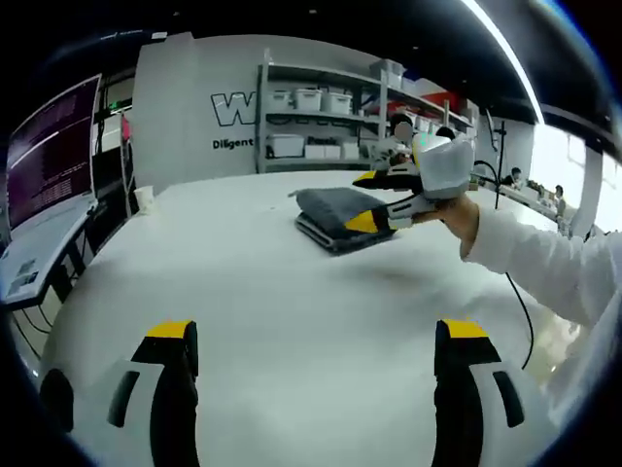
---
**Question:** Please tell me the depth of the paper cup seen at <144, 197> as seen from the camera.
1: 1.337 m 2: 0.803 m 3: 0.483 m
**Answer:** 3: 0.483 m

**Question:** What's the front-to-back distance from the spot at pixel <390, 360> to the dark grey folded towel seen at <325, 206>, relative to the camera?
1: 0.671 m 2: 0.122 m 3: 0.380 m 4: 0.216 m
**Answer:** 4: 0.216 m

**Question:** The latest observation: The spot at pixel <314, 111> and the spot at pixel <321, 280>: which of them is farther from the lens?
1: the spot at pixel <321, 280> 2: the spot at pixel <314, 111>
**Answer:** 2: the spot at pixel <314, 111>

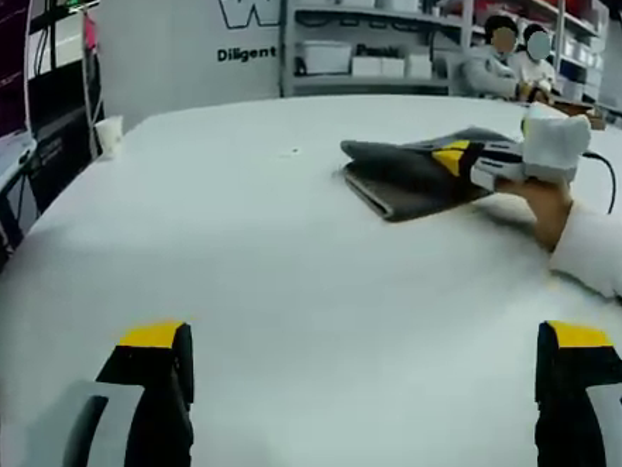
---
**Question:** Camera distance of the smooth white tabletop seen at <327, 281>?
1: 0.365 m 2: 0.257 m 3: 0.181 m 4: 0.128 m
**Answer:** 2: 0.257 m

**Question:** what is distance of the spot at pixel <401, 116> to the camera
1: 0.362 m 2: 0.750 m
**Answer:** 2: 0.750 m

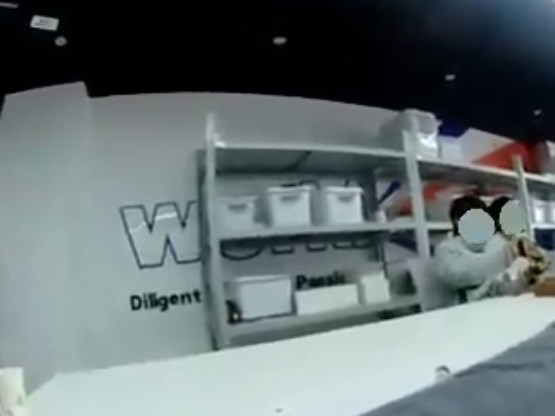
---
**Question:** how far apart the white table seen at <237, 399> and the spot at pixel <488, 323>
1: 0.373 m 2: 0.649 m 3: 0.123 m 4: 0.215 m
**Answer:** 2: 0.649 m

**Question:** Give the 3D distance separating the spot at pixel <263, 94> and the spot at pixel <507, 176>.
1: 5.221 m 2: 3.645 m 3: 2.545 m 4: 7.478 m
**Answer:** 3: 2.545 m

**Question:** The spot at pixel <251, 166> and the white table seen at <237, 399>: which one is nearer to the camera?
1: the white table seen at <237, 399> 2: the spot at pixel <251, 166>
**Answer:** 1: the white table seen at <237, 399>

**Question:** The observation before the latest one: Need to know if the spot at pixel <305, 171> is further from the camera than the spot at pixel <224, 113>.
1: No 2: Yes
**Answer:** 1: No

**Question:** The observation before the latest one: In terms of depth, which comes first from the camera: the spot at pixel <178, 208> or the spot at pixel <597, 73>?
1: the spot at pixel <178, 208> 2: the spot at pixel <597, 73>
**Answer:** 1: the spot at pixel <178, 208>

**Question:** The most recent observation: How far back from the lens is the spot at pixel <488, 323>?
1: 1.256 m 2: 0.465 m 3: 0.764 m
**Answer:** 3: 0.764 m

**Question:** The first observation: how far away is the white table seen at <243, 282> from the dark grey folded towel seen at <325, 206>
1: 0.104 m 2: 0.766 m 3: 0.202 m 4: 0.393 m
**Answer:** 3: 0.202 m

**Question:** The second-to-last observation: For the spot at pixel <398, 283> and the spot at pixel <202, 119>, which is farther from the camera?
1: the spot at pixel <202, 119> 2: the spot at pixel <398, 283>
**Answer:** 1: the spot at pixel <202, 119>

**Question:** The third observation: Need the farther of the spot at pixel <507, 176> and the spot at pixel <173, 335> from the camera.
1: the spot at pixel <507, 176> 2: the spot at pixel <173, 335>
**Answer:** 1: the spot at pixel <507, 176>

